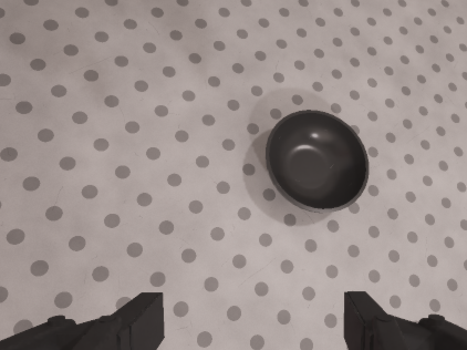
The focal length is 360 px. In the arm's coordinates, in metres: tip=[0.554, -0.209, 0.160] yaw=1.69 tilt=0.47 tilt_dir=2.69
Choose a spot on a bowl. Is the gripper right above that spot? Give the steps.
Bowl: pixel (317, 161)
Spot straight below the gripper: (215, 313)
Gap right in the picture: about 0.084 m
Gap up in the picture: about 0.131 m
Picture right, in the arm's axes = (cos(yaw), sin(yaw)) = (cos(1.69), sin(1.69)) = (-0.119, 0.993)
Picture up, in the arm's axes = (-sin(yaw), cos(yaw)) = (-0.993, -0.119)
Move = gap right * picture right + gap up * picture up = 0.084 * (-0.119, 0.993) + 0.131 * (-0.993, -0.119) = (-0.140, 0.068) m
New position = tip + move = (0.554, -0.209) + (-0.140, 0.068) = (0.414, -0.141) m
Distance to move = sqrt((-0.140)^2 + 0.068^2) = 0.156 m
Lined up (within 0.02 m)? 0.156 >= 0.02, so no
